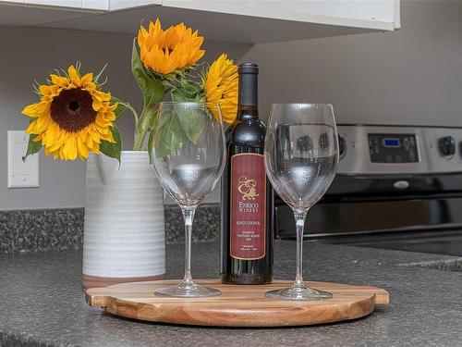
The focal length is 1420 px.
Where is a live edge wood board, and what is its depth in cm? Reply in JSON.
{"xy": [236, 304], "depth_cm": 184.8}
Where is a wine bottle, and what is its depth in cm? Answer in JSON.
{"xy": [247, 192], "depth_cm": 202.9}
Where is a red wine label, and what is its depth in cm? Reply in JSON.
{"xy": [248, 206], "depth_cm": 203.0}
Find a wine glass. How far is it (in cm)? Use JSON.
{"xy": [301, 170], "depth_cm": 187.4}
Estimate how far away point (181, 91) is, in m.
2.081
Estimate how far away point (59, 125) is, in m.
2.025
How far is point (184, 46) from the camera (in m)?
2.050
